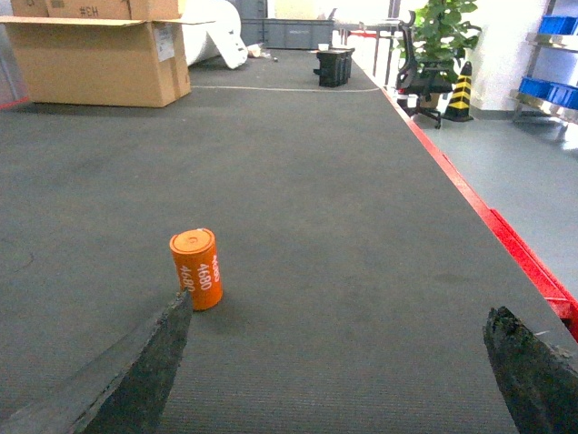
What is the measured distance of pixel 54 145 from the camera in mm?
875

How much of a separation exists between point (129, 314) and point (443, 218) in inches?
18.74

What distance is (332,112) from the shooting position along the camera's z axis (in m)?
1.167

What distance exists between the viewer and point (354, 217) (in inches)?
23.07

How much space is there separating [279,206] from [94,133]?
2.041 ft

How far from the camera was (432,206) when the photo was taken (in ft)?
2.061

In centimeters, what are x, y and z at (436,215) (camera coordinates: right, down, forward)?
(24.4, -0.3, 59.8)

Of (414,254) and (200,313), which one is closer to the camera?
(200,313)

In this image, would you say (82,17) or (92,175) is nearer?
(92,175)

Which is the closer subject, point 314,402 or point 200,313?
point 314,402

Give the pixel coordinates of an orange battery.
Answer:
(196, 267)

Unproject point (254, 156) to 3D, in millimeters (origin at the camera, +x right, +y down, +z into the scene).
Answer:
(-77, -133, 820)

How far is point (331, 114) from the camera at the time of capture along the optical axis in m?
1.144

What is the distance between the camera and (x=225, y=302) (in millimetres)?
411

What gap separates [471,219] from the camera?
587 mm

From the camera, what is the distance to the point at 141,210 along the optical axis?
596mm

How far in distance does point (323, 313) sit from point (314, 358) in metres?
0.060

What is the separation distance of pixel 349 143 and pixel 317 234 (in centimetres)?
44.2
